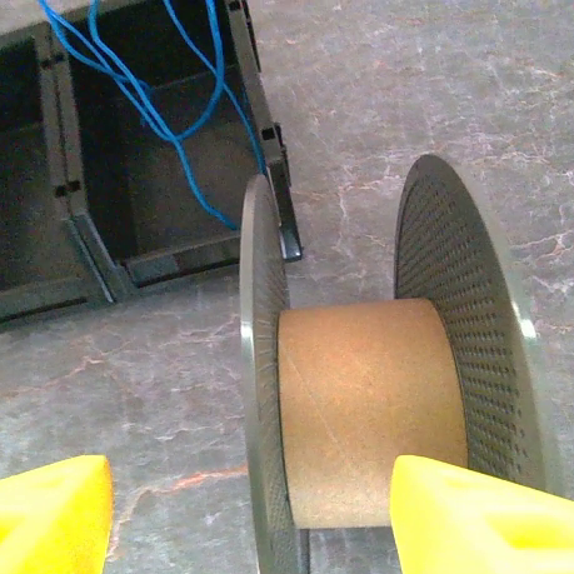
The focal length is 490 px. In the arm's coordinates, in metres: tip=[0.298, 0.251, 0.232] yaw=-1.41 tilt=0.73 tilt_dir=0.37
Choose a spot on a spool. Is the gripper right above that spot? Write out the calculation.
Spool: at (370, 413)
Where the gripper would land: (288, 458)
Gap right in the picture: about 0.026 m
Gap up in the picture: about 0.013 m
Picture right, in the arm's axes = (cos(yaw), sin(yaw)) = (cos(-1.41), sin(-1.41)) = (0.160, -0.987)
Picture up, in the arm's axes = (-sin(yaw), cos(yaw)) = (0.987, 0.160)
Move = gap right * picture right + gap up * picture up = 0.026 * (0.160, -0.987) + 0.013 * (0.987, 0.160) = (0.017, -0.024) m
New position = tip + move = (0.298, 0.251) + (0.017, -0.024) = (0.315, 0.227) m
Distance to move = sqrt(0.017^2 + (-0.024)^2) = 0.029 m
Lined up (within 0.02 m)? 0.029 >= 0.02, so no
